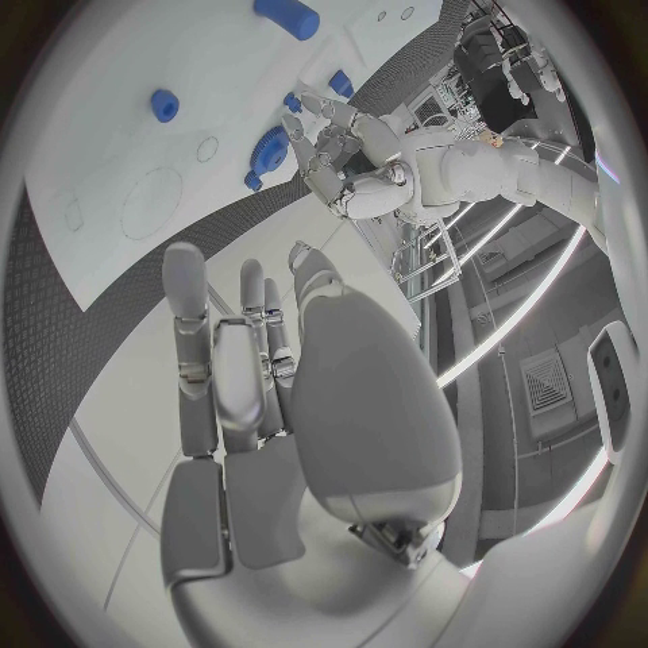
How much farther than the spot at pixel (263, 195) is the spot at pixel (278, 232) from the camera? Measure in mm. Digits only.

716

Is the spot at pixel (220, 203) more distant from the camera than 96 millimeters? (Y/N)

Y

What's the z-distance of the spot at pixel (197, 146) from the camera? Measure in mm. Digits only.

109

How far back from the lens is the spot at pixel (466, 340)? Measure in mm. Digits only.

2087

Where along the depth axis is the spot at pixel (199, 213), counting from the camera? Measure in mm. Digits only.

188

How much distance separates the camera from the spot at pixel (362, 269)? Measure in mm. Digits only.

1198

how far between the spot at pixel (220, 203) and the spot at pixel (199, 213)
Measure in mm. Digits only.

37

